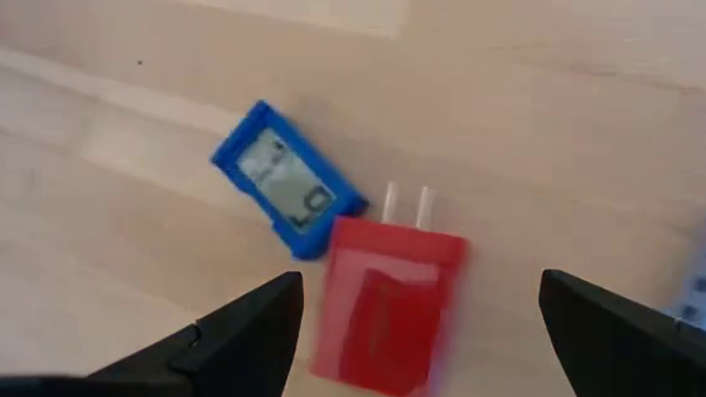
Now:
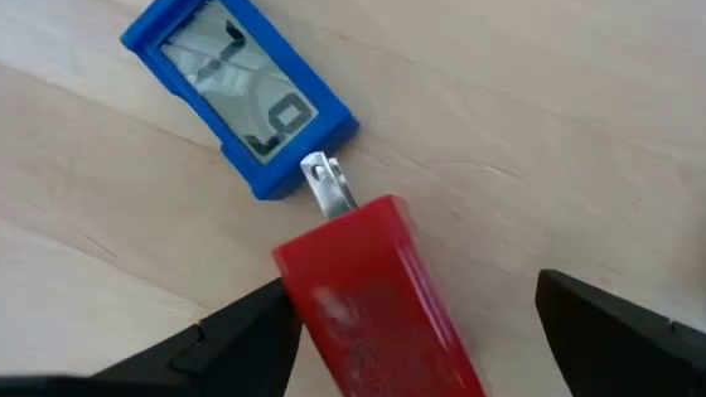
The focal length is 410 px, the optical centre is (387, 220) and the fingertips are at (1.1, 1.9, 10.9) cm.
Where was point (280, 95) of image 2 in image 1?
[310, 187]
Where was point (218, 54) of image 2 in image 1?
[270, 163]
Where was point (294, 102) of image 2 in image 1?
[320, 191]
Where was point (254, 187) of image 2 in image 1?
[293, 250]
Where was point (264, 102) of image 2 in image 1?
[300, 193]
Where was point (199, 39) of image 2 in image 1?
[259, 153]
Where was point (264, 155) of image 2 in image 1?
[300, 228]
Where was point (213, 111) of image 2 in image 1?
[267, 201]
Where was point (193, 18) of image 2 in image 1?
[255, 140]
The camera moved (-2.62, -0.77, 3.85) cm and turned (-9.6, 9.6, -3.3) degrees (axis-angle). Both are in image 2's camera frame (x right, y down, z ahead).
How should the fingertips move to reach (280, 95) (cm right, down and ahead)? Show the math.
Same point in image 1: (310, 187)
Lens distortion: small
With the camera's turn undone = (310, 187) rotated by (9.6, -9.6, 3.3) degrees = (237, 106)
Shift in x = 237 − 280 = -43 px
Pixels from centre = 237 − 387 = -150 px
Depth = (focal length × move right − pixels from centre × move ahead) ÷ shift = (410 × (-2.62) − (-150) × 3.85) ÷ (-43) = (-1074.2 − (-577.5)) ÷ (-43) = -496.7 ÷ (-43) = 11.6 cm
Right of the camera = (x − centre x) × depth ÷ focal length = (280 − 387) × 11.6 ÷ 410 = -3.0 cm
Down from the camera = (y − centre y) × depth ÷ focal length = (95 − 220) × 11.6 ÷ 410 = -3.5 cm
From the fingertips = (right, down, depth) − fingertips = (-3.0, -3.5, 11.6) − (1.1, 1.9, 10.9) = (-4.1, -5.4, 0.7) cm
Between the fingers? no
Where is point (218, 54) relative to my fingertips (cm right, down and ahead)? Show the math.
Same point in image 1: (270, 163)
Lens distortion: small
With the camera's turn undone = (270, 163) rotated by (9.6, -9.6, 3.3) degrees = (190, 74)
Shift in x = 190 − 218 = -28 px
Pixels from centre = 190 − 387 = -197 px
Depth = (focal length × move right − pixels from centre × move ahead) ÷ shift = (410 × (-2.62) − (-197) × 3.85) ÷ (-28) = (-1074.2 − (-758.45)) ÷ (-28) = -315.75 ÷ (-28) = 11.3 cm
Right of the camera = (x − centre x) × depth ÷ focal length = (218 − 387) × 11.3 ÷ 410 = -4.7 cm
Down from the camera = (y − centre y) × depth ÷ focal length = (54 − 220) × 11.3 ÷ 410 = -4.6 cm
From the fingertips = (right, down, depth) − fingertips = (-4.7, -4.6, 11.3) − (1.1, 1.9, 10.9) = (-5.8, -6.5, 0.4) cm
Between the fingers? no
